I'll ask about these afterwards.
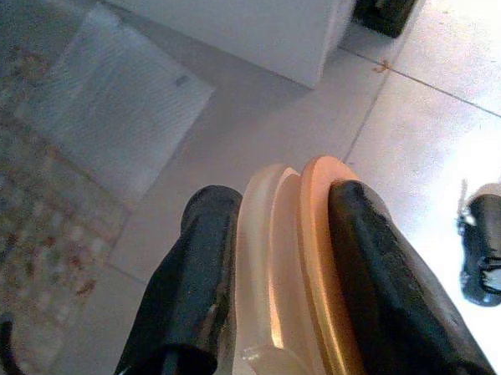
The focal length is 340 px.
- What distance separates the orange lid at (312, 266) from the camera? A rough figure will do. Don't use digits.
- seven centimetres
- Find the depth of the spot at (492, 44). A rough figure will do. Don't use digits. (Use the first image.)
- fifty-eight centimetres
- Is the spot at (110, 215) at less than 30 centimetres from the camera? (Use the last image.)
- no
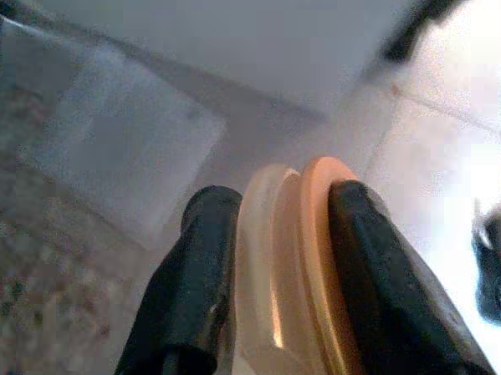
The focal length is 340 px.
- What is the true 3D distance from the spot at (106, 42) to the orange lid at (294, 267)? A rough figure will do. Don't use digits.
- seventy-five centimetres
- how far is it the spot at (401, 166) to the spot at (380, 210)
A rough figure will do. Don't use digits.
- fifty-nine centimetres
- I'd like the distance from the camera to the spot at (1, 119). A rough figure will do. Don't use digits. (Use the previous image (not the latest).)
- seventy-three centimetres
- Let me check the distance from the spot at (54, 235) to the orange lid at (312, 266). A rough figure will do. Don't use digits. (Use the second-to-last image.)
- seventy-nine centimetres
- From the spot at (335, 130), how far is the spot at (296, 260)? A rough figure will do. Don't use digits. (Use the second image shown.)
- fifty-nine centimetres
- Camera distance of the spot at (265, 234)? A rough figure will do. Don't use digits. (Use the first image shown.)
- eight centimetres
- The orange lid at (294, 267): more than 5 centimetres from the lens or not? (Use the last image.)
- yes
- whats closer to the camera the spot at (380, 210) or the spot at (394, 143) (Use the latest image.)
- the spot at (380, 210)
